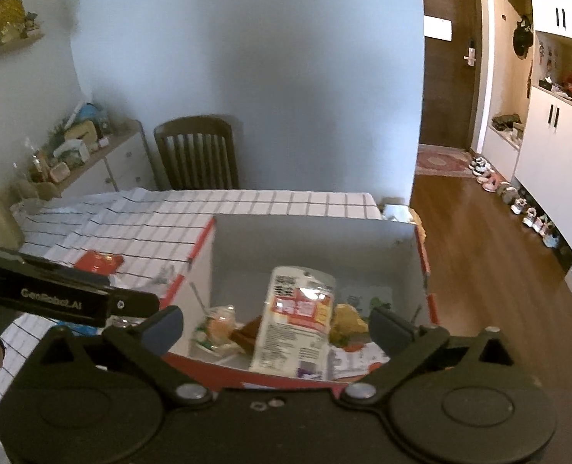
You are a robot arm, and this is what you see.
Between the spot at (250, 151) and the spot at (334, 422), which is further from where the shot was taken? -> the spot at (250, 151)
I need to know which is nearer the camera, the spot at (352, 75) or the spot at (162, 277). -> The closer one is the spot at (162, 277).
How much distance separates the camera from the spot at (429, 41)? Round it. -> About 1.92 meters.
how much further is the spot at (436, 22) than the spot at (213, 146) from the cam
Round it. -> 0.60 meters.
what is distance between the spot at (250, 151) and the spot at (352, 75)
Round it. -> Around 0.56 meters.
